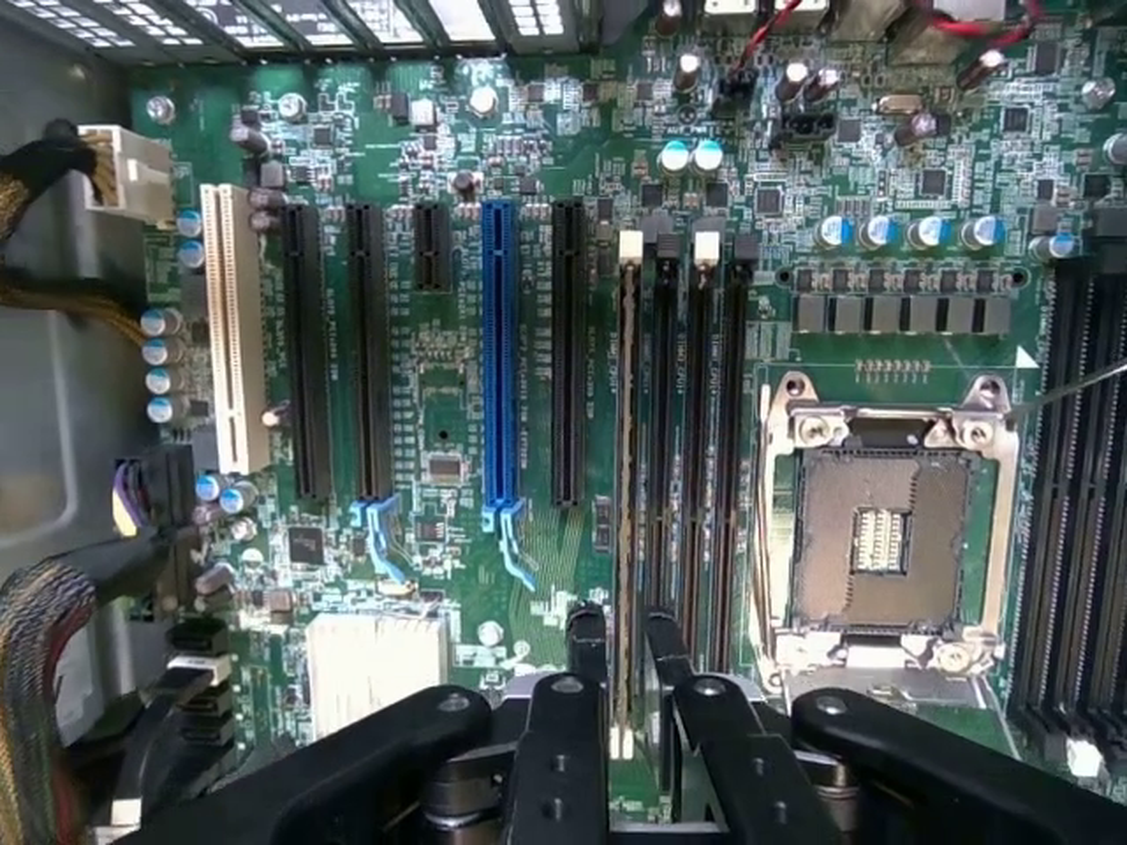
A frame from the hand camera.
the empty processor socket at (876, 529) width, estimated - 4.9 centimetres
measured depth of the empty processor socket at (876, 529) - 21.1 centimetres
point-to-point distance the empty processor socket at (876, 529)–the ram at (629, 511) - 7.5 centimetres
